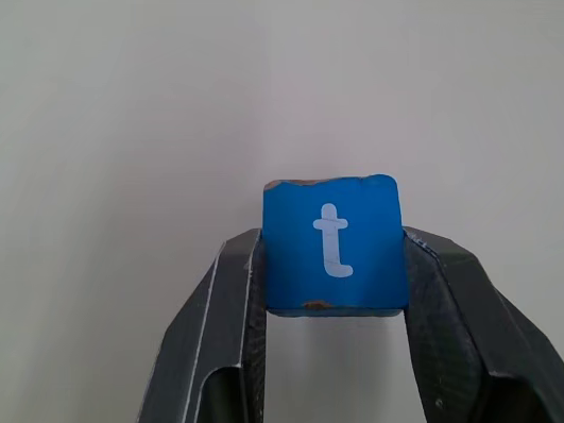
Report the depth value at point (480,356). I need it in centimeters.

Maybe 6.0 centimetres.

If I'm looking through this camera, how far away is point (69,263), in centimeters?

Roughly 11.7 centimetres from the viewpoint.

Judging from the image, how far is point (249,73) from point (480,356), in centimeters?

About 12.4 centimetres.

Quick check: how far is point (65,334) from point (482,287), in centimeters?

About 10.0 centimetres, straight-line.

Is point (482,287) farther from the camera than point (249,73)?

No.

Not the pixel distance, the real one: how far is point (69,263) from point (52,201), in centimeters?

Around 2.3 centimetres.

Point (65,334) is it farther from camera than point (225,385)?

Yes.

Please report the distance between the lens and point (52,201). I need it in centimeters.

Roughly 12.6 centimetres.

